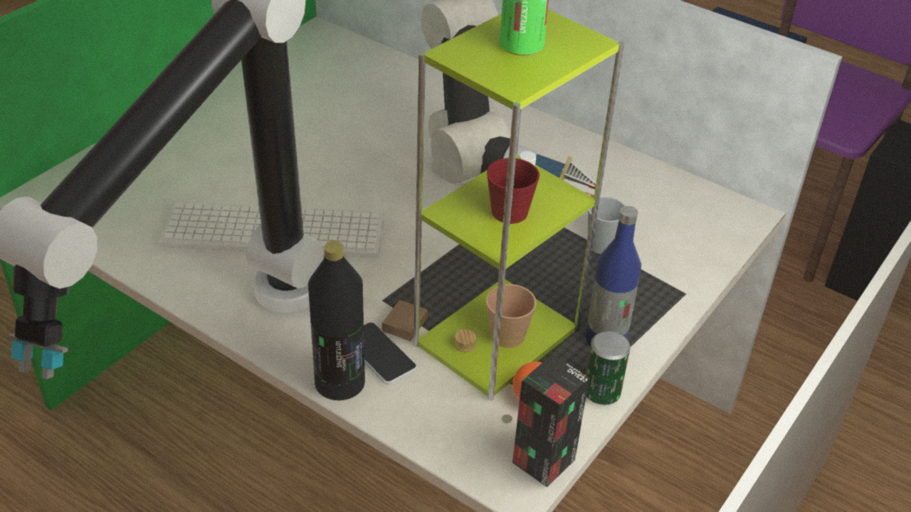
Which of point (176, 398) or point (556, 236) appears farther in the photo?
point (176, 398)

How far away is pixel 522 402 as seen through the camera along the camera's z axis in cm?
170.2

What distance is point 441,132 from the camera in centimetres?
204.6

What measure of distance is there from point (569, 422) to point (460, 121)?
2.130 ft

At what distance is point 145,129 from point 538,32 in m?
0.577

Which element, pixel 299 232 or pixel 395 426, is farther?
pixel 299 232

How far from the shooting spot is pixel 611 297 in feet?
6.281

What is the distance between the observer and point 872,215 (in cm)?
290.5

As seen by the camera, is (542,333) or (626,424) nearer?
(542,333)

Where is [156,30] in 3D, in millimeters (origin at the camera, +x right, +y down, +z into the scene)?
(-663, -499, 2441)

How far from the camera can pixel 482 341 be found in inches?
78.61

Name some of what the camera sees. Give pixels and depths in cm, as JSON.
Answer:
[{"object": "bottle", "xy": [615, 281], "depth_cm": 188.8}, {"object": "phone", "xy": [385, 355], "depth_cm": 196.7}]

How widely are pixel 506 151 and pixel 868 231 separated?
1355 millimetres

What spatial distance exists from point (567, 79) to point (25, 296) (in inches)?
32.23

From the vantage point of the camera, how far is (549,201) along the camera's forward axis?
72.16 inches

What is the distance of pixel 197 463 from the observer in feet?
8.442

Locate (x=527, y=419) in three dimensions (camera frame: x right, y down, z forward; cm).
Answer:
(11.1, 25.6, 171.7)

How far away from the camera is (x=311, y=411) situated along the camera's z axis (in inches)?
106.49
